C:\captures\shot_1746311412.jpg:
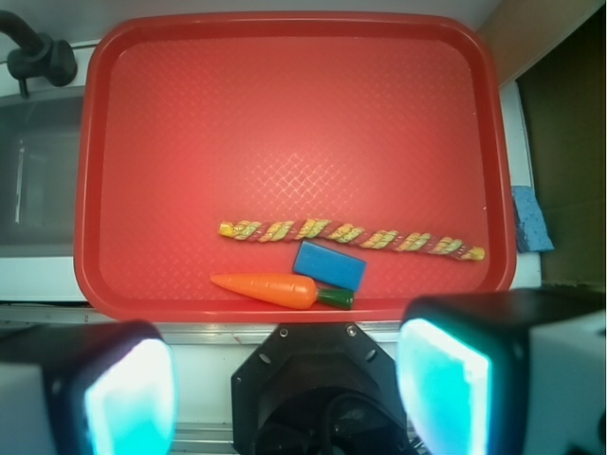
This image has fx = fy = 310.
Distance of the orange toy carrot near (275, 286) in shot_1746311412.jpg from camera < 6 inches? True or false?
false

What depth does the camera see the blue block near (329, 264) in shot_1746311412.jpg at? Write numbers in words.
eleven inches

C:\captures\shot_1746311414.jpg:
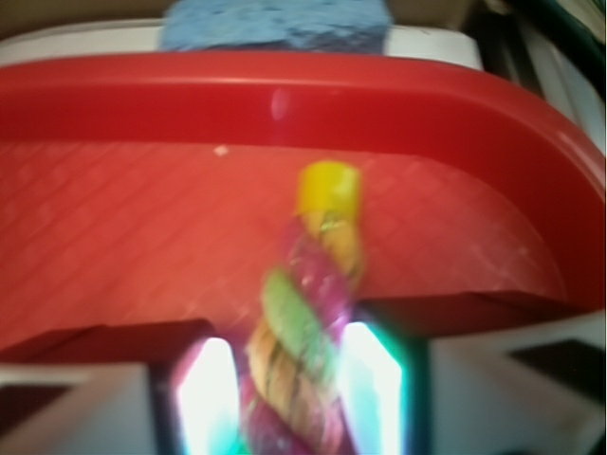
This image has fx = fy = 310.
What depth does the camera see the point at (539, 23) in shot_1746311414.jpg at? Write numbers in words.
four inches

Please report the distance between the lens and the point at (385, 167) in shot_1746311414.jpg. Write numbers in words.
three inches

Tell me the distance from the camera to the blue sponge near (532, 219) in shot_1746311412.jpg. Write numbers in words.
eleven inches

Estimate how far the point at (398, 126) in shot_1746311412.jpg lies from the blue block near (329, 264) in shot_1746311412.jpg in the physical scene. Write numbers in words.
six inches

